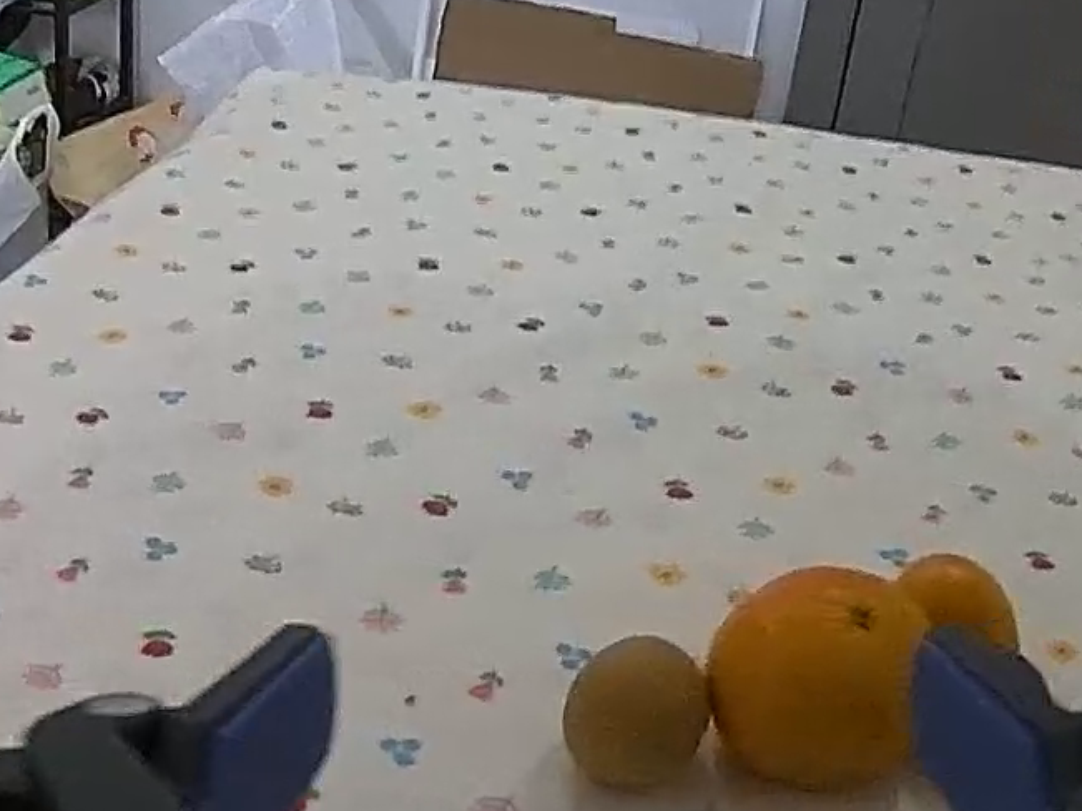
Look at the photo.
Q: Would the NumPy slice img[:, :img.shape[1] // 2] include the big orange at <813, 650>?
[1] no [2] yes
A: 1
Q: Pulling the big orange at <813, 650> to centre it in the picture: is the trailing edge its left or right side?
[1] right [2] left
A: 1
